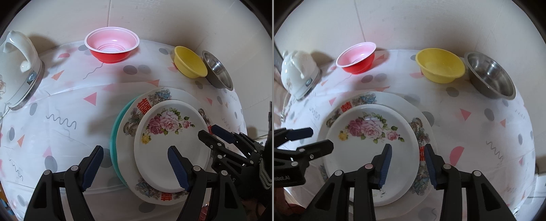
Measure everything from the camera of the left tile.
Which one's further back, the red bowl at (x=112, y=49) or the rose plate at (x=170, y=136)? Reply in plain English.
Looks like the red bowl.

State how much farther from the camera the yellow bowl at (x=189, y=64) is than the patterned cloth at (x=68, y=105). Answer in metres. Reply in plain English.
Around 0.113 metres deeper.

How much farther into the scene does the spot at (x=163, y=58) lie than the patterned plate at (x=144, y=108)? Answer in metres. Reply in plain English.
Around 0.095 metres, I think.

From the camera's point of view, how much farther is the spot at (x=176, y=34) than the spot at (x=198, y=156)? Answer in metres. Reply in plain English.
The spot at (x=176, y=34) sits 0.093 metres further back.

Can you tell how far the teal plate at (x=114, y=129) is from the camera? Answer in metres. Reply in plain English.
I'd estimate 0.155 metres.

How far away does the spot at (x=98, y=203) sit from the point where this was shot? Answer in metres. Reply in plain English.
The camera is 0.124 metres from the spot at (x=98, y=203).

